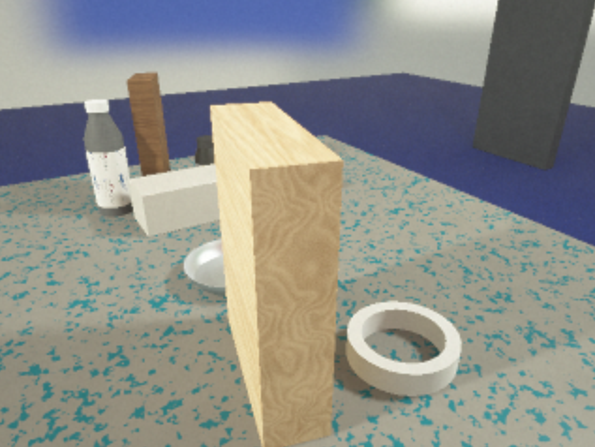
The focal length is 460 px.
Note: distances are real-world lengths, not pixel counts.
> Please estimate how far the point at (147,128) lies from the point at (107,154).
7.1 centimeters
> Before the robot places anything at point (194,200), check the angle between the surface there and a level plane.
90°
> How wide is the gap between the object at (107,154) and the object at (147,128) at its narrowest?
1.8 centimeters
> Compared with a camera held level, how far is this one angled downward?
26°
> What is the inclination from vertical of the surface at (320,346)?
0°
